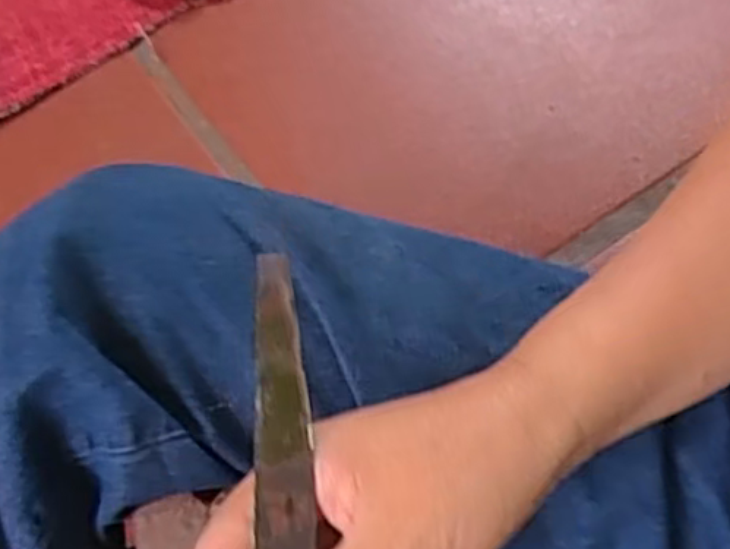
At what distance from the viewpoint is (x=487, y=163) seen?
0.693m

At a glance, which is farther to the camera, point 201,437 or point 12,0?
point 12,0

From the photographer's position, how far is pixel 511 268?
40.8cm

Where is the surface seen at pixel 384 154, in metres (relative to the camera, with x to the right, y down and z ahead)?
(0.014, -0.090, 0.688)

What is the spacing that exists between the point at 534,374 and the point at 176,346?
134 mm

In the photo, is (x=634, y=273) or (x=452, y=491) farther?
(x=634, y=273)

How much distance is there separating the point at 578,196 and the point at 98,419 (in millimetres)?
442

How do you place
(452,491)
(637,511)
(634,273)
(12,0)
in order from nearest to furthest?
(452,491) < (634,273) < (637,511) < (12,0)

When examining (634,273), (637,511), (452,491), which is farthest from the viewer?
(637,511)

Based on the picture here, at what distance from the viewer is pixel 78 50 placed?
0.719 metres

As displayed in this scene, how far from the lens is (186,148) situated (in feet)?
2.299

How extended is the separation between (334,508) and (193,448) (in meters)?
0.079

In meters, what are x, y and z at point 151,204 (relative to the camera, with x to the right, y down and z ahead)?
(-0.085, -0.028, 0.362)

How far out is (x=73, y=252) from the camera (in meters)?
0.347

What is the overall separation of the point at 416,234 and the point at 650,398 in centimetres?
13.3

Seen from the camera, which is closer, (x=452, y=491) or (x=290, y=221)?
(x=452, y=491)

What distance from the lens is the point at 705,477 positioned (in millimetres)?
371

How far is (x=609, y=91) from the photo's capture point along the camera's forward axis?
2.384 ft

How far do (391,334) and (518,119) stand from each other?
39.5 cm

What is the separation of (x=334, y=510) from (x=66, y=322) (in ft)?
0.398

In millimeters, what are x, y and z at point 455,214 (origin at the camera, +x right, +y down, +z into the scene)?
(66, -44, 673)

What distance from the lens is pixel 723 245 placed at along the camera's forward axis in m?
0.317

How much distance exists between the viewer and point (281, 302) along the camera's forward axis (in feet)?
0.951
